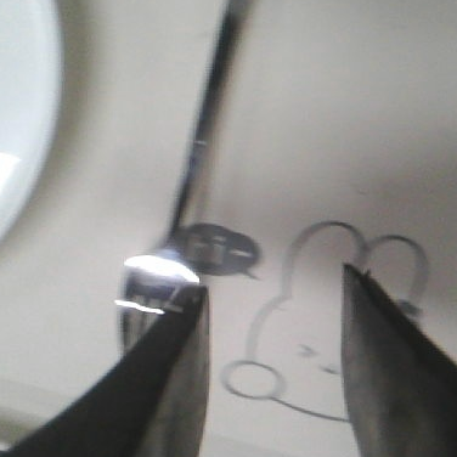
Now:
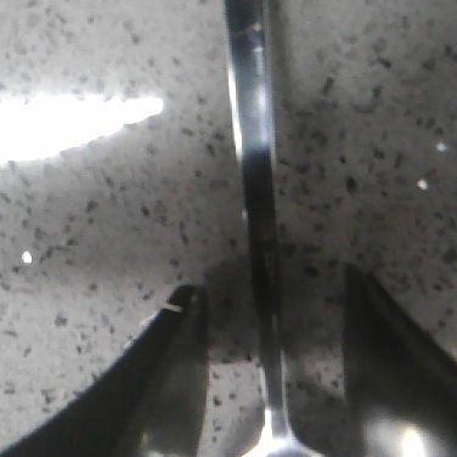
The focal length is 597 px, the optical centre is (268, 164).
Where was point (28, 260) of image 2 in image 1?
out of view
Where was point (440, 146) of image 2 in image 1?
out of view
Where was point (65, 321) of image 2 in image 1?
out of view
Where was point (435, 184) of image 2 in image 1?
out of view
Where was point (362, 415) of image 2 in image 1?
on the gripper
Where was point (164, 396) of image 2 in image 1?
on the gripper
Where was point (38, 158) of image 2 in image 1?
out of view
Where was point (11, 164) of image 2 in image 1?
out of view
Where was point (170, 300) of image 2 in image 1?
on the gripper
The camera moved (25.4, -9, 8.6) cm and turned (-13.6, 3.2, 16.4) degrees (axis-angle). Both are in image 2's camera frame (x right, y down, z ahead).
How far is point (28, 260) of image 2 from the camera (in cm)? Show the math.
In image 1: out of view, so can't triangulate
Depth by eye ≈ 12.2 cm
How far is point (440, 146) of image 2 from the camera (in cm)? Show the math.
In image 1: out of view, so can't triangulate
Depth by eye ≈ 12.0 cm
